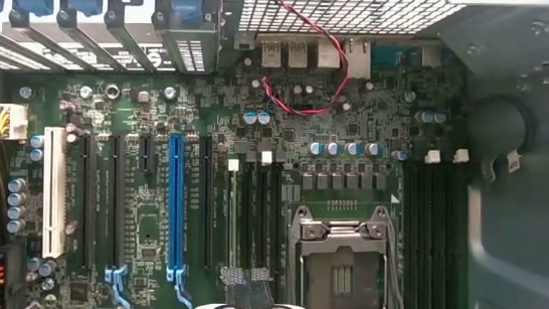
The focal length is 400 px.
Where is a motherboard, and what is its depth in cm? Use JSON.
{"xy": [159, 185], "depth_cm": 27.7}
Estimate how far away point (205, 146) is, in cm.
26.8
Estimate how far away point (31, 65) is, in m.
0.253
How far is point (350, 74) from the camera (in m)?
0.253
